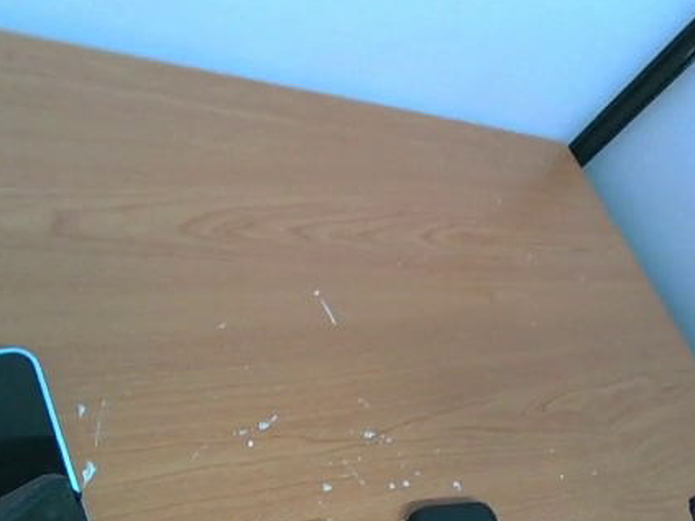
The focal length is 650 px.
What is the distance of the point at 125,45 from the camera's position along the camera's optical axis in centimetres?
60.2

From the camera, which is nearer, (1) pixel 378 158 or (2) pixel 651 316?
(1) pixel 378 158

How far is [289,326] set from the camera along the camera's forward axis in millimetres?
498

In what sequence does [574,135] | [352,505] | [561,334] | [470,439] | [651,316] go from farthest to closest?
1. [574,135]
2. [651,316]
3. [561,334]
4. [470,439]
5. [352,505]

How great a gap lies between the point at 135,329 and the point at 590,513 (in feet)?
1.29

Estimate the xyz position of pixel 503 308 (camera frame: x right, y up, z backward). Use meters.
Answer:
(0.156, -0.048, -0.633)

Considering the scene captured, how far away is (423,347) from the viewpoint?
54.9 cm

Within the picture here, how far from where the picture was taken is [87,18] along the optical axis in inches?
22.47

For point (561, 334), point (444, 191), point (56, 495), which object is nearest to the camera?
point (56, 495)

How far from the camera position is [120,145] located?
52.9 centimetres

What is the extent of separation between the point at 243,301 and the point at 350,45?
1.066ft

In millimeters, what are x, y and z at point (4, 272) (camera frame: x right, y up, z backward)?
(-219, -8, -420)

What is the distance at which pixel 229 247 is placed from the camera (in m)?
0.52

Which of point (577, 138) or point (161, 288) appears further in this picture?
point (577, 138)

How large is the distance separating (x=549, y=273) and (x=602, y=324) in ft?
0.26

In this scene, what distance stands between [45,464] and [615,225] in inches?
29.09

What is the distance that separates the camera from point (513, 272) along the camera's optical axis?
0.68 metres

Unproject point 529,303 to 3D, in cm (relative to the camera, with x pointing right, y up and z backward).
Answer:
(18.9, -4.4, -65.7)

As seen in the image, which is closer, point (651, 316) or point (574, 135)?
point (651, 316)

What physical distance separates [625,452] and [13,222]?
54.9 centimetres

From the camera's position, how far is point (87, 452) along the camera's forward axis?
1.235ft

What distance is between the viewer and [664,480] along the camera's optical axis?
59.0 cm

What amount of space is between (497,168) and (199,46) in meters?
0.38
